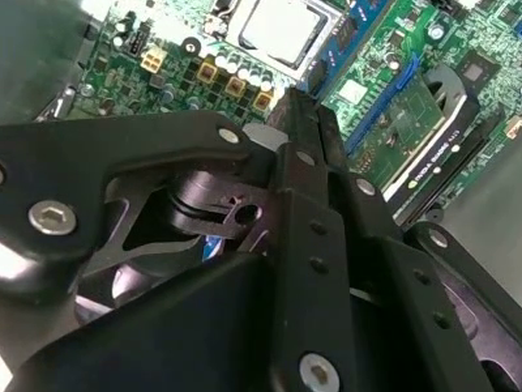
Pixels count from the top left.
Which one is more distant from the lens: the spot at (198, 371) or the spot at (400, 24)?
=> the spot at (400, 24)
Which one is more distant from the lens: the spot at (239, 47) or the spot at (298, 140)?
=> the spot at (239, 47)
Which one is more distant from the lens: the spot at (203, 38) or the spot at (244, 313)?
=> the spot at (203, 38)
what is distance of the spot at (318, 309) to the camera
Use millimeters. A rough figure will do.
=> ~78 mm
